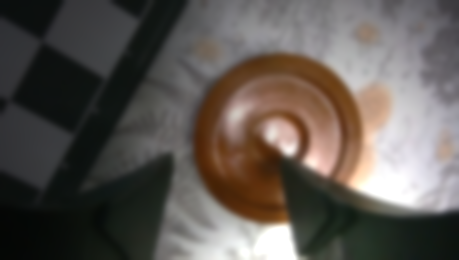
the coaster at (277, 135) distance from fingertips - 0.04m
